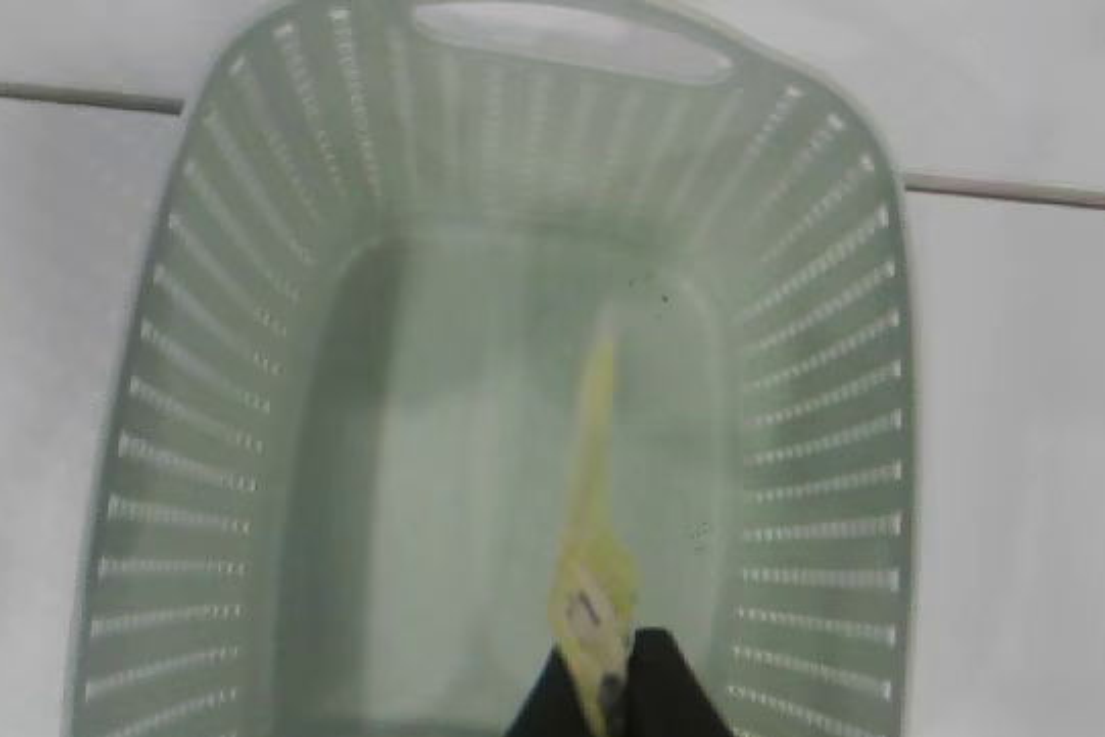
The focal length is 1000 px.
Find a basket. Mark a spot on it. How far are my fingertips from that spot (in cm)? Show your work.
Where the fingertips would meet: at (605, 661), depth: about 12.1 cm
Basket: at (415, 199), depth: about 27.5 cm
Ahead = object depth - fingertip depth = 27.5 - 12.1 = 15.4 cm
Right of the fingertips: about -5.4 cm
Down from the fingertips: about -9.5 cm
Distance = sqrt(ahead^2 + right^2 + down^2) = sqrt(15.4^2 + (-5.4)^2 + (-9.5)^2) = 18.9 cm
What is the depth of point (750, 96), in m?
0.22
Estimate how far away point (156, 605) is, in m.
0.21
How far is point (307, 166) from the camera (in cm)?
24.4
